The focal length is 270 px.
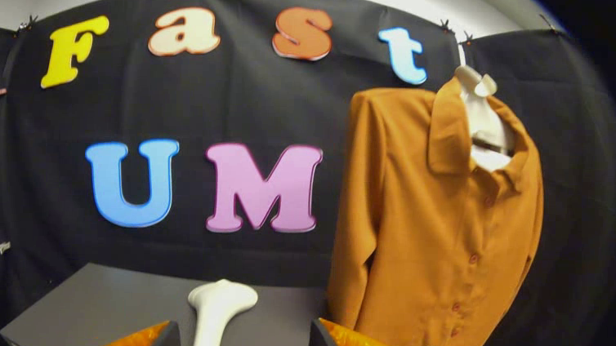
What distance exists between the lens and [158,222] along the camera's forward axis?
722 mm

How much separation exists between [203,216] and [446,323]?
2.381ft

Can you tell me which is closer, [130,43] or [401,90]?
[401,90]

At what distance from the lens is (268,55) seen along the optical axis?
0.806 m

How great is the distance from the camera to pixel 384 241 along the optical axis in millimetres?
320

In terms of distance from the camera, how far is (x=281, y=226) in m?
0.844

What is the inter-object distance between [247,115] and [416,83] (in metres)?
0.691

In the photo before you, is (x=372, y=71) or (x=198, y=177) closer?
(x=198, y=177)

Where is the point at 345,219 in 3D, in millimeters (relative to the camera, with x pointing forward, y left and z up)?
(334, -49, -66)

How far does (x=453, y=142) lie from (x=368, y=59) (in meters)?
0.745

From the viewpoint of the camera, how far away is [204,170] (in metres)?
0.760

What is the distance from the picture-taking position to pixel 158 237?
2.378 feet

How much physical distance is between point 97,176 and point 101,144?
11.8cm

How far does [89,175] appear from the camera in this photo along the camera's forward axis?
634 mm

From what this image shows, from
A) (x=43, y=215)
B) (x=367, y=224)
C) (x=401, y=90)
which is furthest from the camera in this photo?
(x=43, y=215)

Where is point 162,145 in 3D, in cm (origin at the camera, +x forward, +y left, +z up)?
(71.3, 42.6, 10.8)

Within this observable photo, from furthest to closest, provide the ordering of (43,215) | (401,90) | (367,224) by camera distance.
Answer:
(43,215)
(401,90)
(367,224)

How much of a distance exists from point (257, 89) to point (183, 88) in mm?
230

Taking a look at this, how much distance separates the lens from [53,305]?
0.239 meters

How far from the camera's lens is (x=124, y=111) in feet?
2.181

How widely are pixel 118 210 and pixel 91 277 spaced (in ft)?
1.223

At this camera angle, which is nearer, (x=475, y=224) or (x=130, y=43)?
(x=475, y=224)

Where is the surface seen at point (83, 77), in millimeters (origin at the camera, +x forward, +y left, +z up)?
(599, 691, 410)
